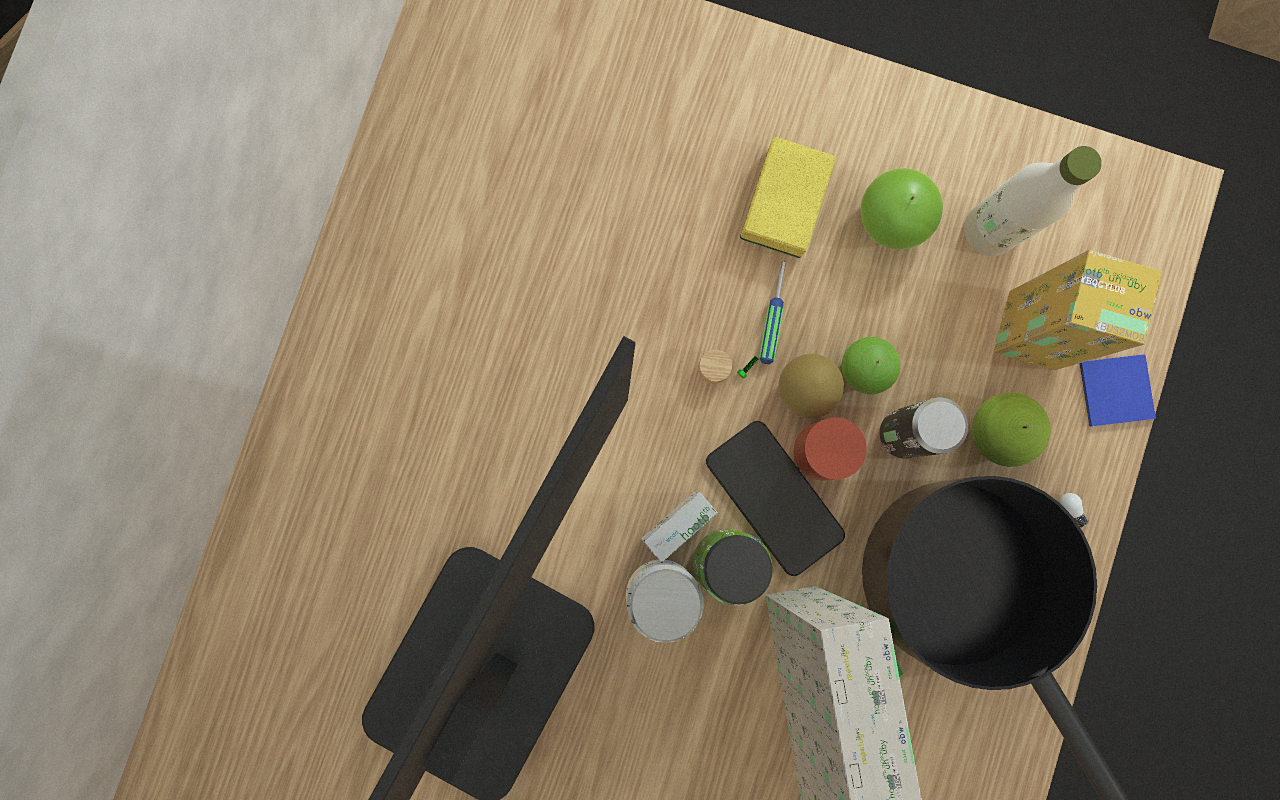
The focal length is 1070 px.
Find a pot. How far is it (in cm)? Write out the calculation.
Location: (989, 592)
Edges: (981, 688), (1088, 545)
Apparent size = √((1088 − 981)² + (688 − 545)²) = 179 px
Real size ≈ 17.1 cm
Depth = focal length × real size ÷ apparent size = 1070 × 17.1 ÷ 179 = 102.2 cm
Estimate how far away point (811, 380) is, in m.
1.08
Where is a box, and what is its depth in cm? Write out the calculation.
Location: (679, 526)
Edges: (651, 550), (707, 501)
Apparent size = √((707 − 651)² + (550 − 501)²) = 74 px
Real size ≈ 7.3 cm
Depth = focal length × real size ÷ apparent size = 1070 × 7.3 ÷ 74 = 105.6 cm
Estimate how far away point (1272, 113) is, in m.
2.06
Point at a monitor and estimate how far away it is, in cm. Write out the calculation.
Location: (522, 647)
Edges: (461, 549), (593, 620)
Apparent size = √((593 − 461)² + (620 − 549)²) = 150 px
Real size ≈ 15.4 cm
Depth = focal length × real size ÷ apparent size = 1070 × 15.4 ÷ 150 = 109.9 cm
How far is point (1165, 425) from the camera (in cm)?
200.5
